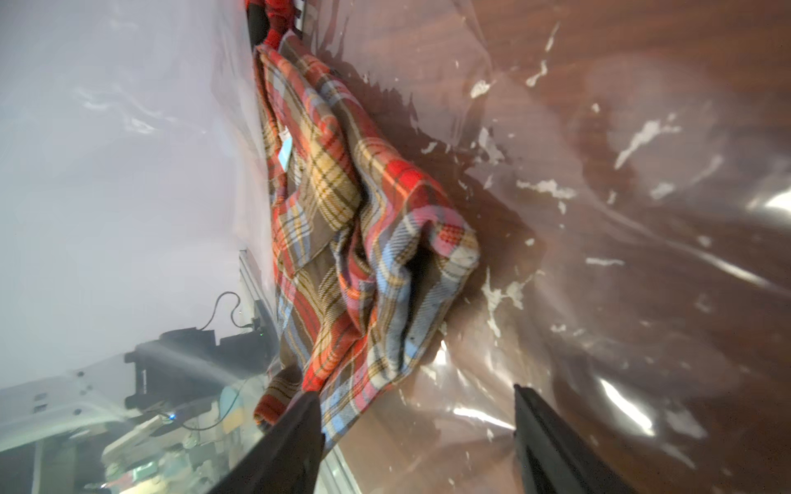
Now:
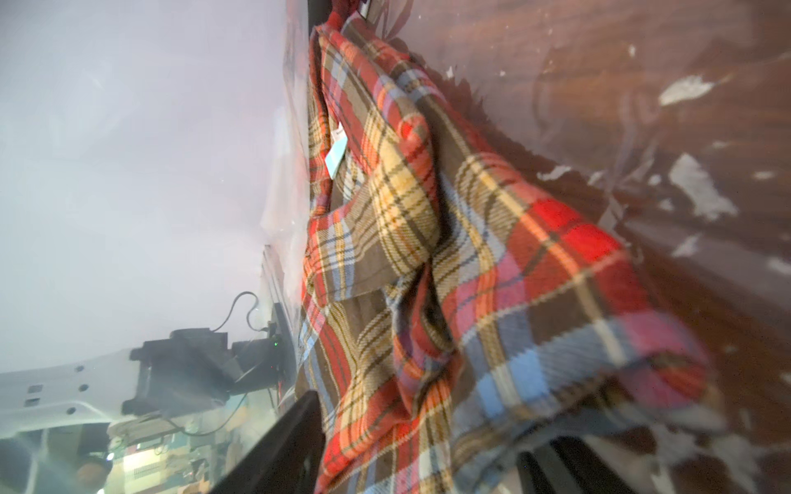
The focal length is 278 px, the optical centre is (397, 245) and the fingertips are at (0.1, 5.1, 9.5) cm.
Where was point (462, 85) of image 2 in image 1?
[375, 88]
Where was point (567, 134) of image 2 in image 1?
[432, 121]
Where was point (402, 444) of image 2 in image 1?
[358, 356]
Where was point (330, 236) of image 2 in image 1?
[289, 217]
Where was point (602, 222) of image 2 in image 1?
[453, 175]
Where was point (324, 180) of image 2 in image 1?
[281, 174]
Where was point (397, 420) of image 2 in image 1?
[352, 338]
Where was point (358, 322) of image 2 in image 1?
[317, 277]
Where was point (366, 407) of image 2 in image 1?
[330, 337]
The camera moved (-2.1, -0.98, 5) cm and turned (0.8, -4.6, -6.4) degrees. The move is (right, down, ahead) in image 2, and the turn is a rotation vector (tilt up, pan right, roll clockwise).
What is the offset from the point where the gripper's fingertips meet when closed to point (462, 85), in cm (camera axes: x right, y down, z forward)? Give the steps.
Match in image 1: (375, 88)
Lens distortion: small
Without the rotation = (375, 88) rotated by (-0.8, 4.6, 6.4) degrees = (415, 93)
Parallax in x = 415 - 462 = -47 px
Pixels from centre = 415 - 397 = 18 px
Depth = (focal length × move right - pixels from centre × move ahead) / parallax = (278 × (-2.1) - 18 × 5) / (-47) = (-583.8 - 90) / (-47) = -673.8 / (-47) = 14.3 cm
Right of the camera ≈ 3.3 cm
Down from the camera ≈ -7.7 cm
From the fingertips = (right, down, depth) - fingertips = (3.3, -7.7, 14.3) - (0.1, 5.1, 9.5) = (3.2, -12.8, 4.8) cm
Would the fingertips close on that exact spot? no
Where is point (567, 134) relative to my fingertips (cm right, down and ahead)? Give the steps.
Match in image 1: (432, 121)
Lens distortion: small
Without the rotation = (432, 121) rotated by (-0.8, 4.6, 6.4) degrees = (468, 130)
Parallax in x = 468 - 567 = -99 px
Pixels from centre = 468 - 397 = 71 px
Depth = (focal length × move right - pixels from centre × move ahead) / parallax = (278 × (-2.1) - 71 × 5) / (-99) = (-583.8 - 355) / (-99) = -938.8 / (-99) = 9.5 cm
Right of the camera ≈ 5.8 cm
Down from the camera ≈ -3.5 cm
From the fingertips = (right, down, depth) - fingertips = (5.8, -3.5, 9.5) - (0.1, 5.1, 9.5) = (5.7, -8.6, 0.0) cm
Would the fingertips close on that exact spot? no
